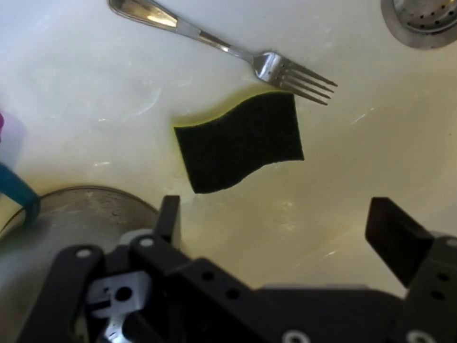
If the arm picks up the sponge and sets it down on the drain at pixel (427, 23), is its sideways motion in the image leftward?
no

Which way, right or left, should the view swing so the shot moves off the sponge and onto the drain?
right

